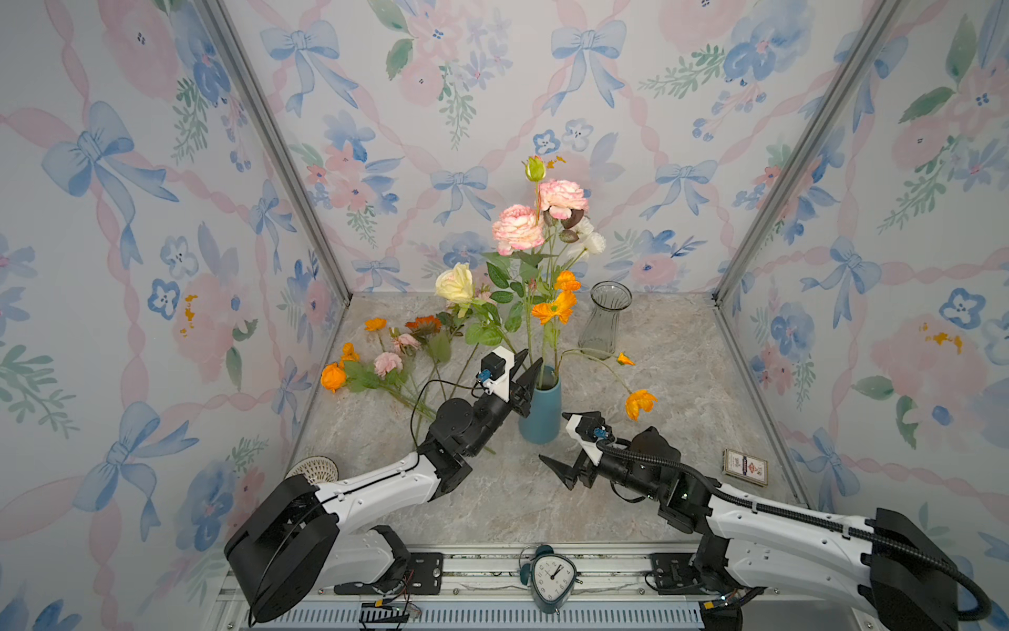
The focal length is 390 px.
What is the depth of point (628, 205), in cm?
103.8
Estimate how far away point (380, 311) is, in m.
1.20
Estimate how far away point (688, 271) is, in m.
1.20
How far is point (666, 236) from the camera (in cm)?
111.4
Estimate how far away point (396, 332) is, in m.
1.07
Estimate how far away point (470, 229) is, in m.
1.10
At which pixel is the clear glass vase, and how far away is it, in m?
(598, 337), 1.114 m
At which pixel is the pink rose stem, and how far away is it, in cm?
(383, 363), 99.6 cm
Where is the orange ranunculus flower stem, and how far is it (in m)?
(348, 370), 1.010 m
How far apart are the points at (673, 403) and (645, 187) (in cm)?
55.4
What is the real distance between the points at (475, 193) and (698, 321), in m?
0.75
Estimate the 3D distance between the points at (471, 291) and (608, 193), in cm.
57.0
